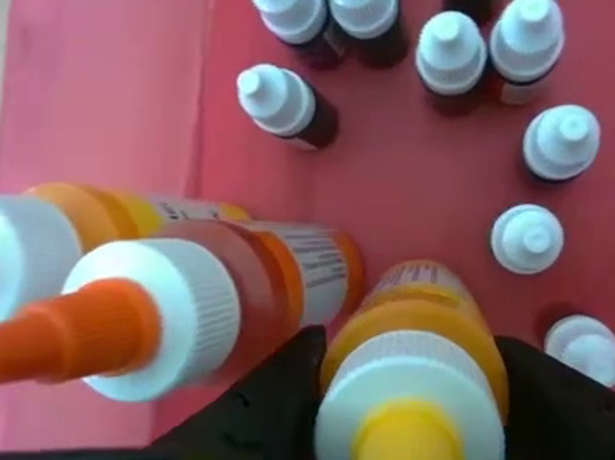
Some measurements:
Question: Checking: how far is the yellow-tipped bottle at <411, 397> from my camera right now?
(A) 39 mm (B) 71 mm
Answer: B

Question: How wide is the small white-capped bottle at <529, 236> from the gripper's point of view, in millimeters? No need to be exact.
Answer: 18 mm

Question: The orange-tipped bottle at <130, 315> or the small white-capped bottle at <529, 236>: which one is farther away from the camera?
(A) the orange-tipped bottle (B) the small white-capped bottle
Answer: B

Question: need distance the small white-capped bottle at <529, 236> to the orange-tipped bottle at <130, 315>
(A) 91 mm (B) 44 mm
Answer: A

